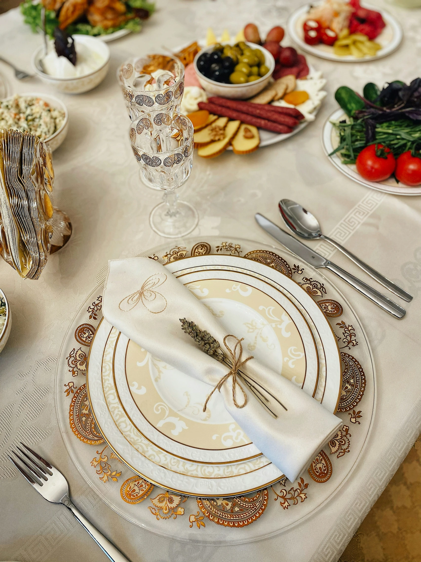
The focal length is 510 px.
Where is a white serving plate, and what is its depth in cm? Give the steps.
Location: (174, 464)
Endpoints: (105, 435), (338, 366)
Size in the image = √((338 − 105)² + (435 − 366)²) = 243 px
Physical size ≈ 24.4 cm
Depth = focal length × physical size / size in the image = 510 × 24.4 / 243 = 51.2 cm
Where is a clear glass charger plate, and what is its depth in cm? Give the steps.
Location: (228, 508)
Endpoints: (78, 468), (374, 373)
Size in the image = √((374 − 78)² + (468 − 373)²) = 311 px
Physical size ≈ 32.2 cm
Depth = focal length × physical size / size in the image = 510 × 32.2 / 311 = 52.8 cm
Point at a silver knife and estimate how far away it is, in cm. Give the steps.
Location: (327, 264)
Endpoints: (254, 217), (403, 316)
Size in the image = √((403 − 254)² + (316 − 217)²) = 179 px
Physical size ≈ 23.0 cm
Depth = focal length × physical size / size in the image = 510 × 23.0 / 179 = 65.5 cm
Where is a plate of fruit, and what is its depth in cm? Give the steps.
Location: (246, 94)
Endpoints: (182, 104), (322, 77)
Size in the image = √((322 − 182)² + (104 − 77)²) = 143 px
Physical size ≈ 23.1 cm
Depth = focal length × physical size / size in the image = 510 × 23.1 / 143 = 82.4 cm
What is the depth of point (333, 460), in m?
0.524
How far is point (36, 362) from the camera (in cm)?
61.9
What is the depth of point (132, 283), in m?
0.602
